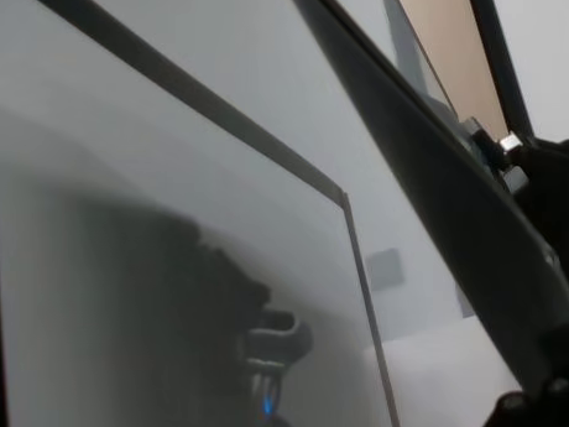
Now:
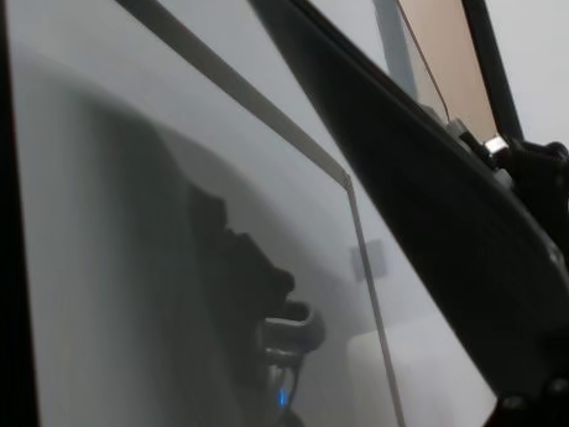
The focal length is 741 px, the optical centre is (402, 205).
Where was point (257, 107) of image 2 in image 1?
[247, 135]
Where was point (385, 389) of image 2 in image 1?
[382, 402]
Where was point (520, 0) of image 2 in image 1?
[530, 8]
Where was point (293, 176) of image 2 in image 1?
[285, 199]
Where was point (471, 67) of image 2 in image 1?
[483, 76]
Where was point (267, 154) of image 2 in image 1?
[257, 180]
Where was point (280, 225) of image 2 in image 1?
[269, 249]
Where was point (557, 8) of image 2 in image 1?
[567, 14]
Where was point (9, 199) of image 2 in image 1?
out of view
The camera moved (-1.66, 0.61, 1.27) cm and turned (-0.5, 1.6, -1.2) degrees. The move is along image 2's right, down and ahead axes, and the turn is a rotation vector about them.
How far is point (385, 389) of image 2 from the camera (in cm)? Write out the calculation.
In image 1: (382, 402)
Lens distortion: small
Without the rotation = (382, 402) rotated by (0.5, -1.6, 1.2) degrees = (357, 395)
Shift in x = 357 - 385 = -28 px
Pixels from centre = 357 - 402 = -45 px
Depth = (focal length × move right - pixels from centre × move ahead) / shift = (741 × (-1.66) - (-45) × 1.27) / (-28) = (-1230.06 - (-57.15)) / (-28) = -1172.91 / (-28) = 41.9 cm
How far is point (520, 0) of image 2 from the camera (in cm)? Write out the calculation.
In image 1: (530, 8)
Lens distortion: small
Without the rotation = (530, 8) rotated by (0.5, -1.6, 1.2) degrees = (513, 4)
Shift in x = 513 - 520 = -7 px, too small to triangulate
Estimated depth ≈ 184.7 cm
